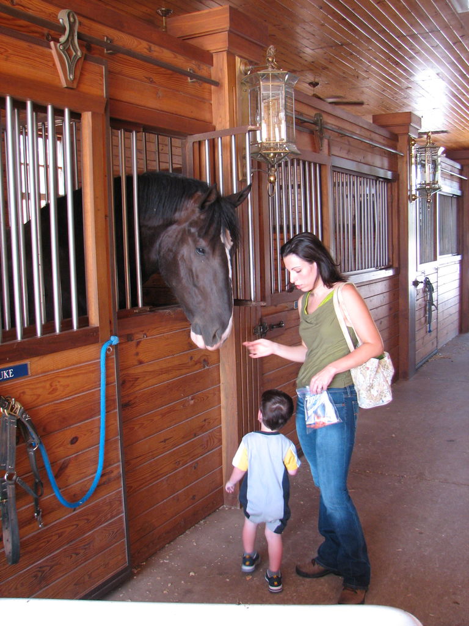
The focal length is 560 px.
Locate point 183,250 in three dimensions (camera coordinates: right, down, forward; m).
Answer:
(-0.20, -0.24, 2.14)

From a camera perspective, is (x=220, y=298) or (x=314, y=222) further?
(x=314, y=222)

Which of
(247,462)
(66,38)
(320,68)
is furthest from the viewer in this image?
(320,68)

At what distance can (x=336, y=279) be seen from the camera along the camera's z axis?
1956 mm

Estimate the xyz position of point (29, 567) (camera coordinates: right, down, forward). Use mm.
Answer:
(-618, 768, 1683)

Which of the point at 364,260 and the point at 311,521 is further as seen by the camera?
the point at 364,260

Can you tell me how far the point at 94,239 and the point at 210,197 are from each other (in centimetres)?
43

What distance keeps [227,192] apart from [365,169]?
2.36m

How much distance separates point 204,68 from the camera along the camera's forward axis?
262 cm

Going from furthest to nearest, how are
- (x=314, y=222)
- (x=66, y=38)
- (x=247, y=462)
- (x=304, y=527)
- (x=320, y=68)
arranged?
1. (x=320, y=68)
2. (x=314, y=222)
3. (x=304, y=527)
4. (x=247, y=462)
5. (x=66, y=38)

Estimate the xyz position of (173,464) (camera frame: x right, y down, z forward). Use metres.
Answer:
(-0.27, 0.67, 2.45)

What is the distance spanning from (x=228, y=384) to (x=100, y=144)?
1.34 m

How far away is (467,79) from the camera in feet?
16.4

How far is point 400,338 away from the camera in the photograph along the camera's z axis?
221 inches

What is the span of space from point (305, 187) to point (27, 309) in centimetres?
219

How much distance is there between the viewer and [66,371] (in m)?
1.80

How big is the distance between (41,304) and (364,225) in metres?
3.54

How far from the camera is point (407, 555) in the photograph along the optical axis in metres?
2.33

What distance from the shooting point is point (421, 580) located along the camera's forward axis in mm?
2139

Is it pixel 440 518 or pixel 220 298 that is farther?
pixel 440 518

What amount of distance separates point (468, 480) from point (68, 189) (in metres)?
2.58

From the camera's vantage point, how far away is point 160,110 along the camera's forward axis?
2.33m

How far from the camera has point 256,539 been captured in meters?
2.47
